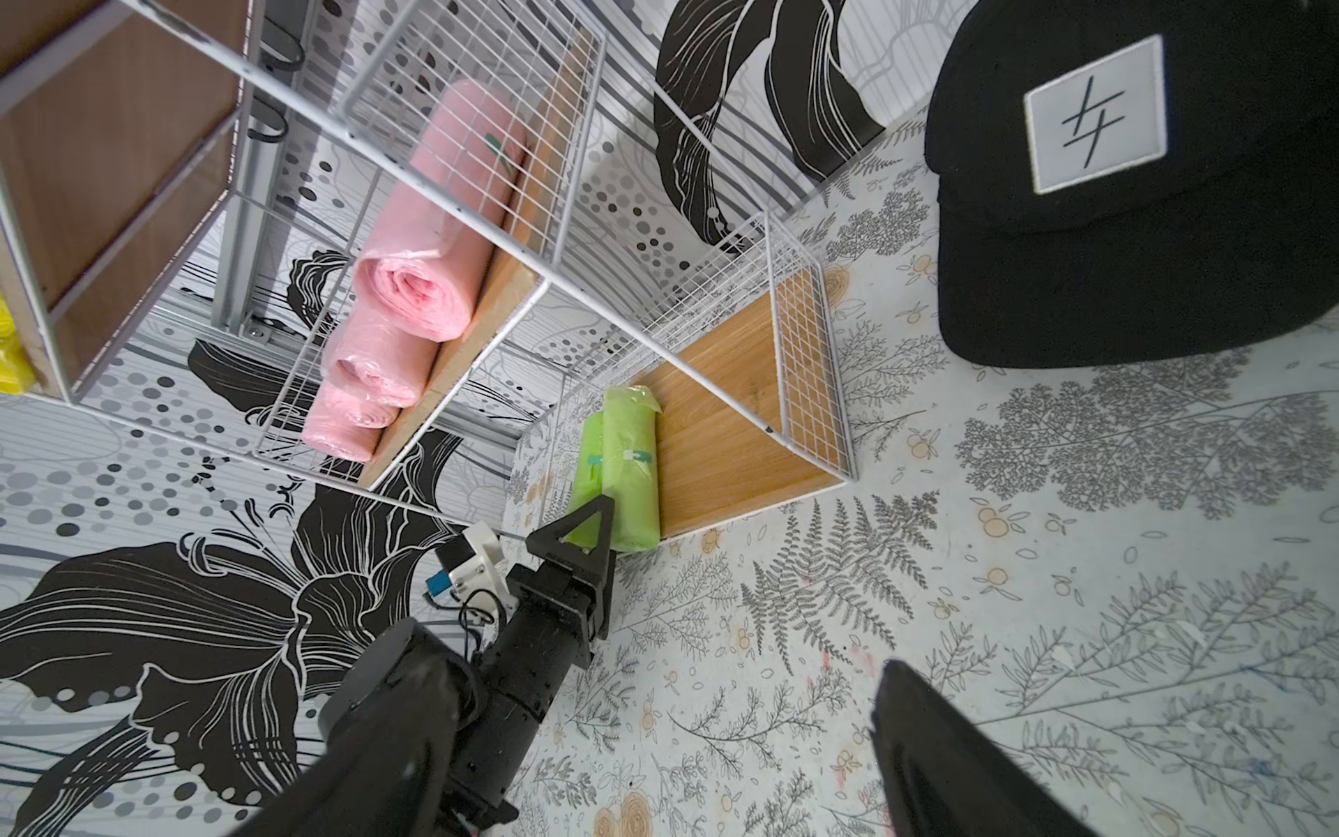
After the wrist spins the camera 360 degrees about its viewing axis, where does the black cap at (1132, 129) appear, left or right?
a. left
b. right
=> b
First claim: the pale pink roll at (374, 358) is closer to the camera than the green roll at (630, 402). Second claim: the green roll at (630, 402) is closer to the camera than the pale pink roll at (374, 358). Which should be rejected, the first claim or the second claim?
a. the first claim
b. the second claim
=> b
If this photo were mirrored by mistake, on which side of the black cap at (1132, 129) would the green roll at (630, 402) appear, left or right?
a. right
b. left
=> a
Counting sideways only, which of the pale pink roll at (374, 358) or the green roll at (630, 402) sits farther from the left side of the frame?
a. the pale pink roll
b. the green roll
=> b
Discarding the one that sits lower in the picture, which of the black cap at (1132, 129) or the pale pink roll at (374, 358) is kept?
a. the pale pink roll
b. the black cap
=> b
